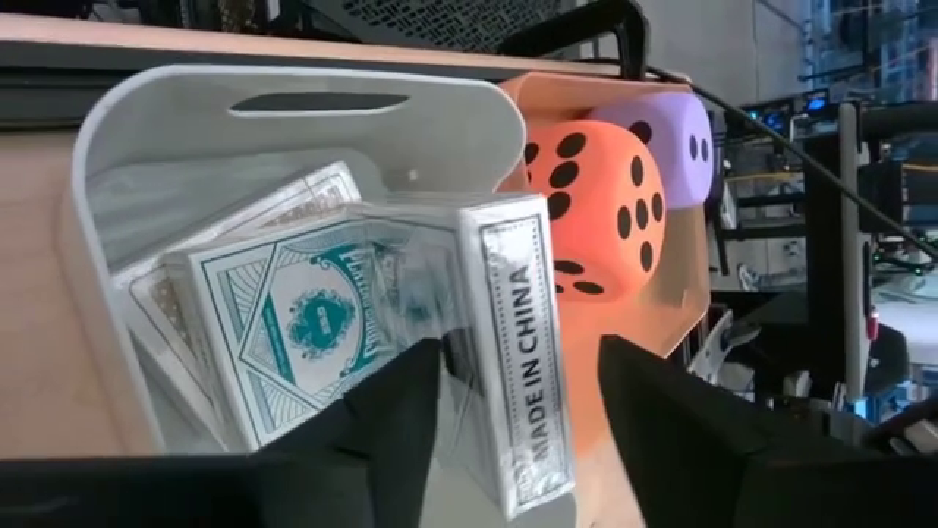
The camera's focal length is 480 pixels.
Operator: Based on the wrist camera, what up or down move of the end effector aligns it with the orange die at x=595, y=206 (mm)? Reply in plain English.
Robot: Nudge it 6 mm up.
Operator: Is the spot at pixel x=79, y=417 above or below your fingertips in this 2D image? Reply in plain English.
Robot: The spot at pixel x=79, y=417 appears below the fingertips in the 2D image.
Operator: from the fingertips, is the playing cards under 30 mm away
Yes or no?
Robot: No.
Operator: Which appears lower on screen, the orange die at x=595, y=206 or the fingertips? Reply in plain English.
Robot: In the 2D image, the fingertips appear lower than the orange die at x=595, y=206.
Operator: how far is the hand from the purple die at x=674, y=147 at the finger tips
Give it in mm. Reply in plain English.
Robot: Around 256 mm, I'd say.
